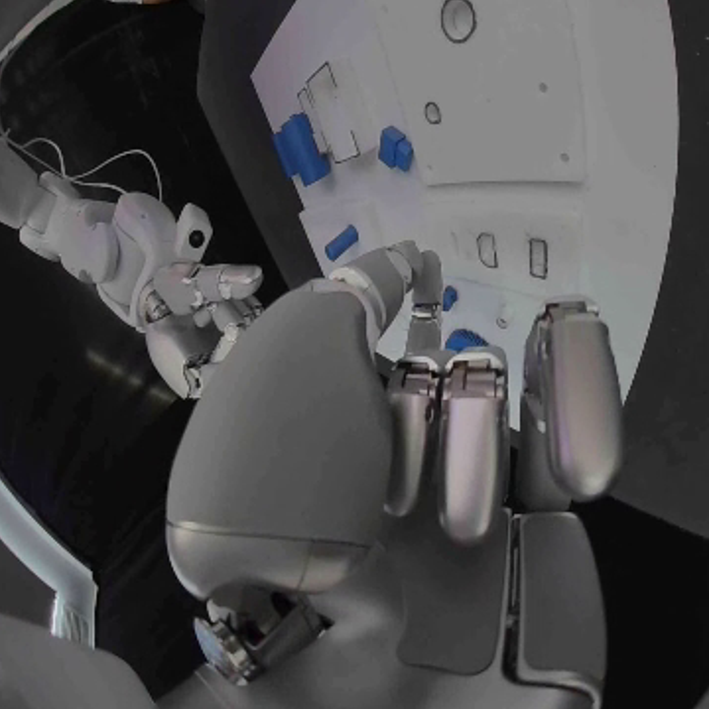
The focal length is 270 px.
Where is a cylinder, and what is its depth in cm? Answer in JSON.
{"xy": [296, 150], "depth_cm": 24.0}
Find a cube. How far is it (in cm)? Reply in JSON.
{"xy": [390, 154], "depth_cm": 18.3}
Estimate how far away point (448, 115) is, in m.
0.140
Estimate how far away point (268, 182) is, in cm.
40.3
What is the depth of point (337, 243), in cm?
25.9
